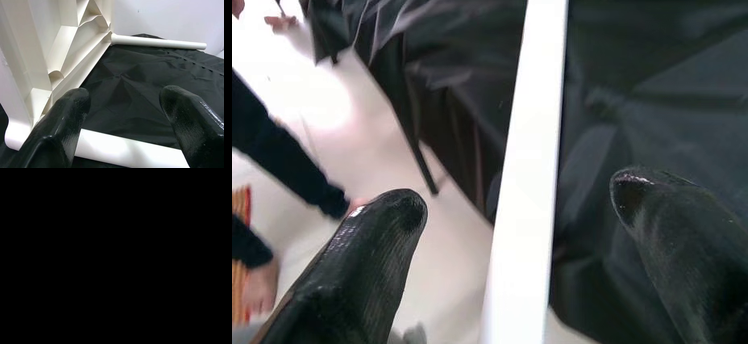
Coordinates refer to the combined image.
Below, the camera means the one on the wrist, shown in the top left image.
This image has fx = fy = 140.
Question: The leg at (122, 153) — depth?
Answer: 0.146 m

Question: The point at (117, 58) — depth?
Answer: 0.385 m

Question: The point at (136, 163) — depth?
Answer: 0.141 m

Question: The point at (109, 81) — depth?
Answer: 0.284 m

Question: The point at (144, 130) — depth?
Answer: 0.180 m

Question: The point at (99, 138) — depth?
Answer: 0.156 m

